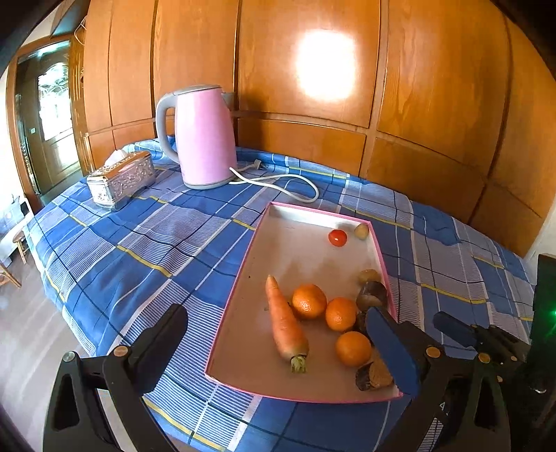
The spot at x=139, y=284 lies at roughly 0.249 m from the camera.
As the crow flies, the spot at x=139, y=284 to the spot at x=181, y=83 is 0.663 m.
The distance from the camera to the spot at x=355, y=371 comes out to 0.183 m.
